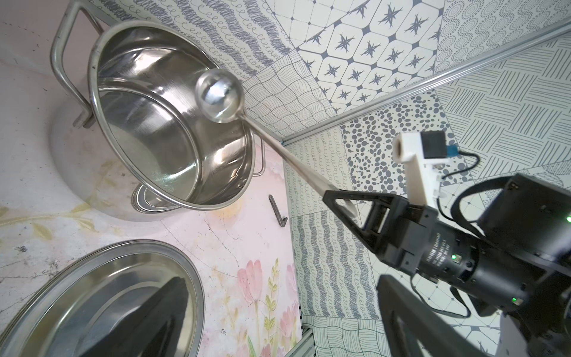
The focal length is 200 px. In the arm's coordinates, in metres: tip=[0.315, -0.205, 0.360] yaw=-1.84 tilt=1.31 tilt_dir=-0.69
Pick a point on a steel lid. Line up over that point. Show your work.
Steel lid: at (72, 313)
Spot straight below the gripper: (57, 309)
Offset right in the image ~ 0.016 m
Offset up in the image ~ -0.003 m
Image right, in the arm's axes = (cos(yaw), sin(yaw)) = (cos(-1.84), sin(-1.84)) = (-0.266, -0.964)
Image up, in the arm's axes = (-sin(yaw), cos(yaw)) = (0.964, -0.266)
Move = offset right * image right + offset up * image up = 0.016 * (-0.266, -0.964) + (-0.003) * (0.964, -0.266) = (-0.007, -0.015) m
Goal = tip + move = (0.315, -0.205) + (-0.007, -0.015) = (0.308, -0.220) m
Distance to move = sqrt((-0.007)**2 + (-0.015)**2) = 0.017 m
Lined up before the move (within 0.02 m)? 0.017 < 0.02, so yes
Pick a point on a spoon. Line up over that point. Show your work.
Spoon: at (219, 92)
Spot straight below the gripper: (57, 309)
Offset right in the image ~ 0.008 m
Offset up in the image ~ 0.250 m
Image right, in the arm's axes = (cos(yaw), sin(yaw)) = (cos(-1.84), sin(-1.84)) = (-0.266, -0.964)
Image up, in the arm's axes = (-sin(yaw), cos(yaw)) = (0.964, -0.266)
Move = offset right * image right + offset up * image up = 0.008 * (-0.266, -0.964) + 0.250 * (0.964, -0.266) = (0.239, -0.074) m
Goal = tip + move = (0.315, -0.205) + (0.239, -0.074) = (0.554, -0.279) m
Distance to move = sqrt(0.239**2 + (-0.074)**2) = 0.250 m
Lined up before the move (within 0.02 m)? 0.250 >= 0.02, so no
